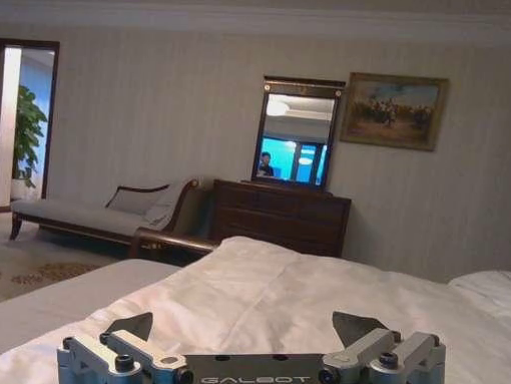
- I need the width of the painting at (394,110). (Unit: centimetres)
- about 78.5 centimetres
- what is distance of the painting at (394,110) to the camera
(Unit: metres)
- about 3.340 metres
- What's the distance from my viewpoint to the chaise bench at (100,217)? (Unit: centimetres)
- about 345.9 centimetres
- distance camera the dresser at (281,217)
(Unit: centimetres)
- about 321.0 centimetres
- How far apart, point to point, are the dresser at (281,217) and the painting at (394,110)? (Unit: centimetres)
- about 134.5 centimetres
